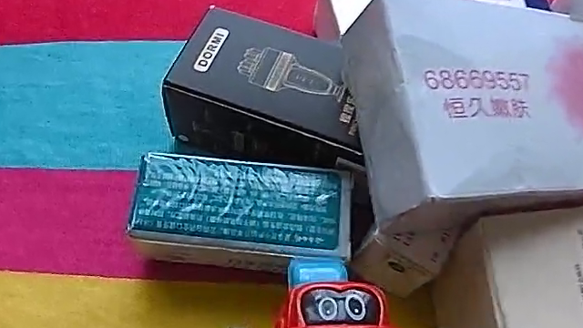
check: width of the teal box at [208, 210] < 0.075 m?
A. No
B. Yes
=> B
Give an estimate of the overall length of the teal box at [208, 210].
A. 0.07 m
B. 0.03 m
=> A
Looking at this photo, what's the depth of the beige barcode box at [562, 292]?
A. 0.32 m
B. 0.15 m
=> B
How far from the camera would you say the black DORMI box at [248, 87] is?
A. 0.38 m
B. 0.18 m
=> B
